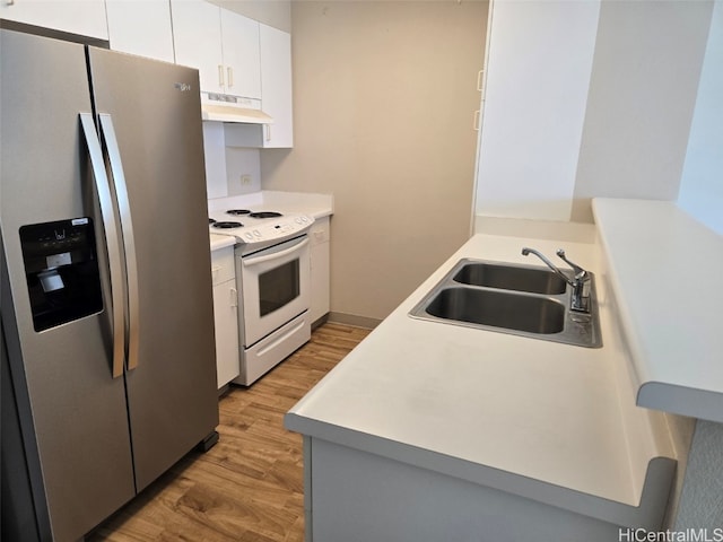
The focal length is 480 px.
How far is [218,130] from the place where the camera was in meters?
3.25

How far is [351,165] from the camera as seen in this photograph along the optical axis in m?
3.55

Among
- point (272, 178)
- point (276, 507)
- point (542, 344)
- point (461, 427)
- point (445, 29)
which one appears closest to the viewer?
point (461, 427)

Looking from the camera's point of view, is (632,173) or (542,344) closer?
(542,344)

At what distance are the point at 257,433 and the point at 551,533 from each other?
1898 millimetres

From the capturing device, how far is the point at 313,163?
12.0 ft

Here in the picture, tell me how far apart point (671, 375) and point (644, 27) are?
6.94ft

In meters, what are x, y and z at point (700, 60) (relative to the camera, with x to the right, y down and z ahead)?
(1.42, -0.88, 2.02)

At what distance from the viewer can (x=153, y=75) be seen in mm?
1701

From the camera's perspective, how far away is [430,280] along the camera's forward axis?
70.1 inches

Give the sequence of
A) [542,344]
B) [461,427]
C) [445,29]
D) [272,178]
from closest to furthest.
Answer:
[461,427] → [542,344] → [445,29] → [272,178]

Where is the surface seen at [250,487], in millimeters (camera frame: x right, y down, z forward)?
(-476, 925, 2059)

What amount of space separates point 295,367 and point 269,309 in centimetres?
47

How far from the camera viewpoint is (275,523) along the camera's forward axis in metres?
1.87

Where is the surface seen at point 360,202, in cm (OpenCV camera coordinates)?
(0, -51, 360)

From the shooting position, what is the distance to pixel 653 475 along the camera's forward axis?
0.66 meters

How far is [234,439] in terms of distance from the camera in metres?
2.38

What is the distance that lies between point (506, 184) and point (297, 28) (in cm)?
205

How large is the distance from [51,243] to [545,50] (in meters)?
2.17

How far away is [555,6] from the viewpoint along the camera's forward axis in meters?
2.18

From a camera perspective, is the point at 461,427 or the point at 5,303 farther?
the point at 5,303

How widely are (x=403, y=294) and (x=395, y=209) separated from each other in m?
0.64
